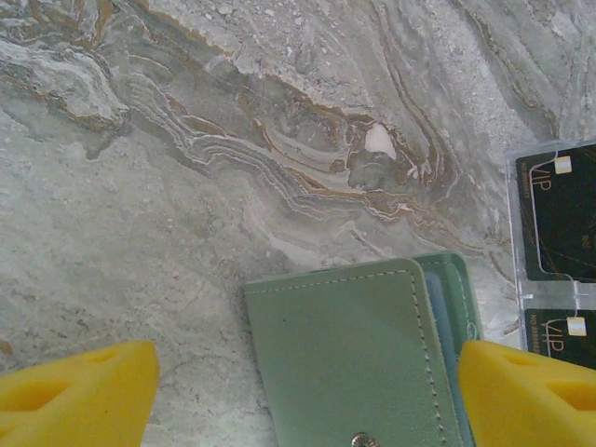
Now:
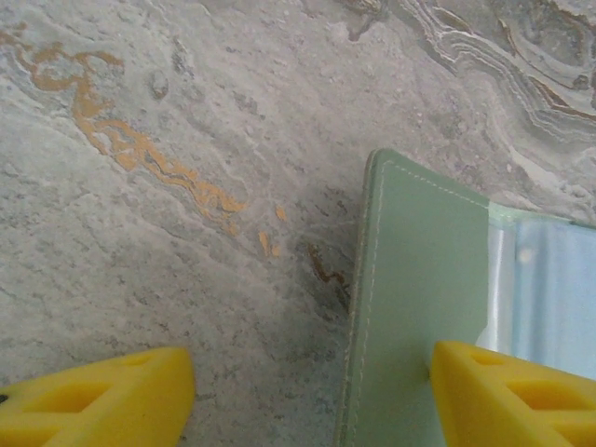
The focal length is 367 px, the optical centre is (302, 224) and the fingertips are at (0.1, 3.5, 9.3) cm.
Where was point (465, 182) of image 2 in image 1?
[222, 275]
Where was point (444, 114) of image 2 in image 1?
[197, 215]
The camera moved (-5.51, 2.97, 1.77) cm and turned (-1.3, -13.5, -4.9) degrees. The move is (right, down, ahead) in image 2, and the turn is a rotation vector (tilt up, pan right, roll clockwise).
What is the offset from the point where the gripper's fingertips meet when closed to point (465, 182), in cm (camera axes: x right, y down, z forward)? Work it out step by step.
Same point in image 1: (222, 275)
Lens distortion: small
With the camera's turn undone = (222, 275) rotated by (1.3, 13.5, 4.9) degrees = (306, 262)
Shift in x = 306 - 465 = -159 px
Pixels from centre = 306 - 302 = 4 px
Depth = (focal length * move right - pixels from centre * move ahead) / shift = (367 * (-5.51) - 4 * 1.77) / (-159) = (-2022.17 - 7.08) / (-159) = -2029.25 / (-159) = 12.8 cm
Right of the camera = (x - centre x) * depth / focal length = (465 - 302) * 12.8 / 367 = 5.7 cm
Down from the camera = (y - centre y) * depth / focal length = (182 - 224) * 12.8 / 367 = -1.5 cm
Offset = (right, down, depth) - fingertips = (5.7, -1.5, 12.8) - (0.1, 3.5, 9.3) = (5.6, -5.0, 3.5) cm
If I closed now, would that point be between the fingertips? no
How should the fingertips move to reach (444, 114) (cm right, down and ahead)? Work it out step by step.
Same point in image 1: (197, 215)
Lens distortion: small
With the camera's turn undone = (197, 215) rotated by (1.3, 13.5, 4.9) degrees = (287, 202)
Shift in x = 287 - 444 = -157 px
Pixels from centre = 287 - 302 = -15 px
Depth = (focal length * move right - pixels from centre * move ahead) / shift = (367 * (-5.51) - (-15) * 1.77) / (-157) = (-2022.17 - (-26.55)) / (-157) = -1995.62 / (-157) = 12.7 cm
Right of the camera = (x - centre x) * depth / focal length = (444 - 302) * 12.7 / 367 = 4.9 cm
Down from the camera = (y - centre y) * depth / focal length = (114 - 224) * 12.7 / 367 = -3.8 cm
Offset = (right, down, depth) - fingertips = (4.9, -3.8, 12.7) - (0.1, 3.5, 9.3) = (4.8, -7.3, 3.4) cm
If I closed now, would that point be between the fingertips? no
